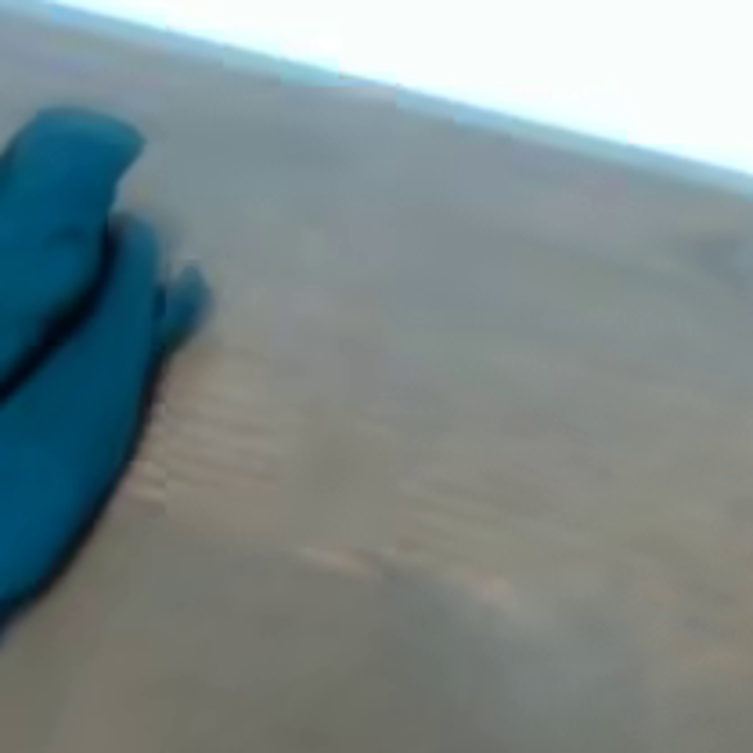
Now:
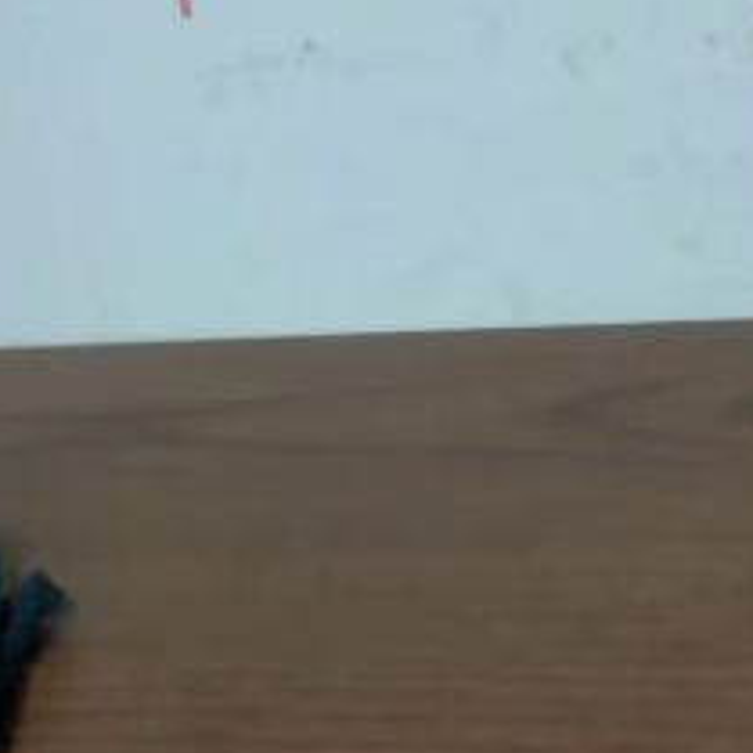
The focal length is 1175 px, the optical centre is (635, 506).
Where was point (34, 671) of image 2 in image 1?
[175, 359]
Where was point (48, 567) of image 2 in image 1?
[201, 263]
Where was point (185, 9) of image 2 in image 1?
out of view
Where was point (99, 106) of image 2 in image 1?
out of view
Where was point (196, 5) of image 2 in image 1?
out of view
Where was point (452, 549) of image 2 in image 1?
[570, 356]
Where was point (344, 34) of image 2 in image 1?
out of view
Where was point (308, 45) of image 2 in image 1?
out of view
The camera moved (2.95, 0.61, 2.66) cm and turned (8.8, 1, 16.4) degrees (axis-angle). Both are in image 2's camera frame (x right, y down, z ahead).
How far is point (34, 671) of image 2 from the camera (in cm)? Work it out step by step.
In image 1: (175, 359)
Lens distortion: small
With the camera's turn undone = (175, 359) rotated by (-8.8, -1, -16.4) degrees = (154, 677)
Disparity in x = 154 - 34 = 120 px
Pixels from centre = 154 - 635 = -481 px
Depth = (focal length * move right - pixels from centre * move ahead) / disparity = (1175 * 2.95 - (-481) * 2.66) / 120 = (3466.25 - (-1279.46)) / 120 = 4745.71 / 120 = 39.5 cm
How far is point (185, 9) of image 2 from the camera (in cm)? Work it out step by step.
In image 1: out of view, so can't triangulate
Depth ~ 53.3 cm
